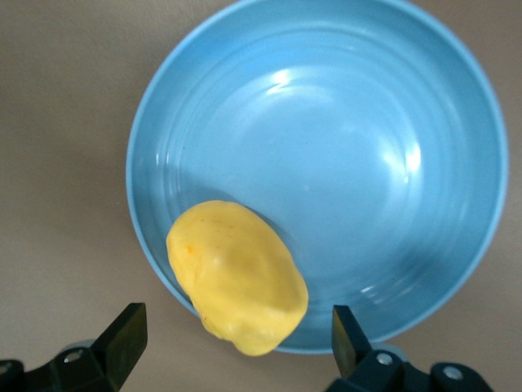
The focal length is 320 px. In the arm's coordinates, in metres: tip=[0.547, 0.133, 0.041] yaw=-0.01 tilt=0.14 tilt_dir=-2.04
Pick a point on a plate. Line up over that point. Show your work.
Plate: at (341, 118)
Spot straight below the gripper: (242, 312)
Offset right in the picture ≈ 0.054 m
Offset up in the picture ≈ 0.098 m
Picture right, in the arm's axes = (cos(yaw), sin(yaw)) = (cos(-0.01), sin(-0.01)) = (1.000, -0.010)
Picture up, in the arm's axes = (-sin(yaw), cos(yaw)) = (0.010, 1.000)
Move = offset right × picture right + offset up × picture up = 0.054 × (1.000, -0.010) + 0.098 × (0.010, 1.000) = (0.055, 0.097) m
New position = tip + move = (0.547, 0.133) + (0.055, 0.097) = (0.602, 0.230) m
Length of the move = √(0.055² + 0.097²) = 0.112 m
Lined up to begin with (within 0.02 m)? 0.112 ≥ 0.02, so no
